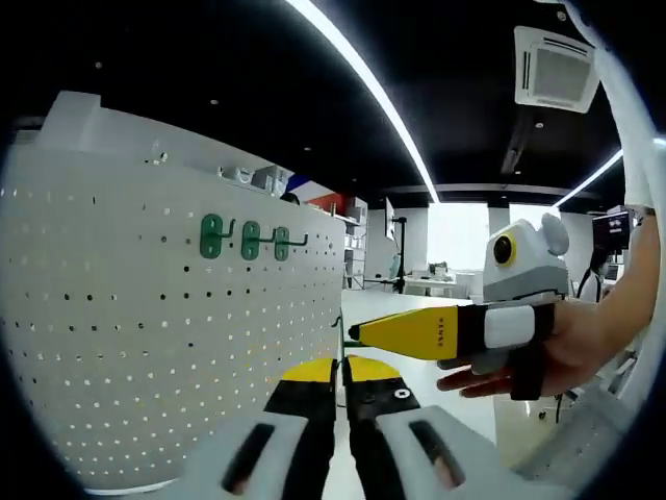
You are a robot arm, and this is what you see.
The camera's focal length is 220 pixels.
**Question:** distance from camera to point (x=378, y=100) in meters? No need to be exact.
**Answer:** Approx. 1.8 m.

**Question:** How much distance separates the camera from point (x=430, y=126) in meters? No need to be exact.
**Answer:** Approx. 2.5 m.

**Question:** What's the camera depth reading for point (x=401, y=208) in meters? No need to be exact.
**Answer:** Approx. 5.4 m.

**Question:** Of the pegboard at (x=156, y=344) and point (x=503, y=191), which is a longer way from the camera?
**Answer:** Point (x=503, y=191).

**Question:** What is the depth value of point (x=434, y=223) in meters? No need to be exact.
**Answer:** Approx. 5.2 m.

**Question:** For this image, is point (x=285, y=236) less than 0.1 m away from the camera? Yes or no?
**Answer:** No.

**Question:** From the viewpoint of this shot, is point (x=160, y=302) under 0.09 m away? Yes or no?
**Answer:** No.

